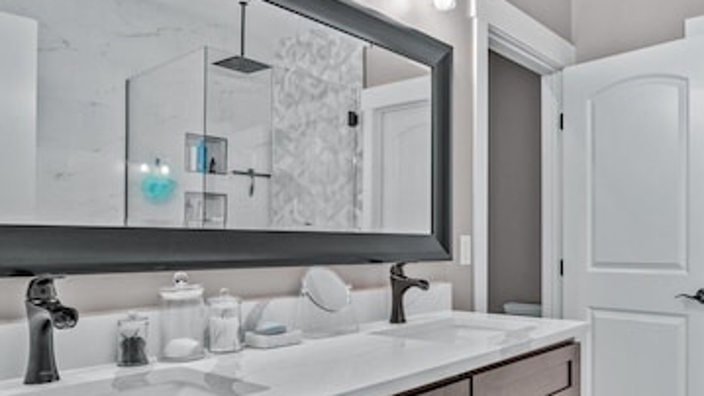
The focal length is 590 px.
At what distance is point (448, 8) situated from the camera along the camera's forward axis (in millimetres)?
2030

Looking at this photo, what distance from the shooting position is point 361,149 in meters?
1.80

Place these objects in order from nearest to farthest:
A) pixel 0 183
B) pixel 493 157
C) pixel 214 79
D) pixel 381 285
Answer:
pixel 0 183 → pixel 214 79 → pixel 381 285 → pixel 493 157

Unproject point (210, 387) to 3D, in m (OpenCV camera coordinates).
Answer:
(-0.25, 0.34, 1.10)

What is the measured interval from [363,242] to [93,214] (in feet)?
2.56

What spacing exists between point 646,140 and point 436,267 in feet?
4.00

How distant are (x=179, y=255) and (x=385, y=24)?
3.26ft

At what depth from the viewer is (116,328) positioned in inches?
47.4

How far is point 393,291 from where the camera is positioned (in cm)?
180

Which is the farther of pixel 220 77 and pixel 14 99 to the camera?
pixel 220 77

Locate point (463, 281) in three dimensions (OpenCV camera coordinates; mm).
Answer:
(425, 315, 2186)

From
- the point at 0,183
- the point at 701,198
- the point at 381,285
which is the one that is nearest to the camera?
the point at 0,183

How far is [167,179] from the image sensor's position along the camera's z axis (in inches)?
51.9

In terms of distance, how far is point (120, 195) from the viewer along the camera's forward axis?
1.25m

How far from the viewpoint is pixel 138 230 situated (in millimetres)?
1263

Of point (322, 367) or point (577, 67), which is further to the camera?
point (577, 67)

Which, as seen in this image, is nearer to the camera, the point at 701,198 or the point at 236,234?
the point at 236,234

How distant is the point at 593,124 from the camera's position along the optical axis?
273cm

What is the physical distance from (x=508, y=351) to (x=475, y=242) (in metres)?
0.90

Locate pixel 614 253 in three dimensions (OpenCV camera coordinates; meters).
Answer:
(1.21, 0.26, 2.60)

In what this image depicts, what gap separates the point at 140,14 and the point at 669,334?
7.60 ft

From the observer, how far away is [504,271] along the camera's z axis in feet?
11.0

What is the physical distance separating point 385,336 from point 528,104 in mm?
2240
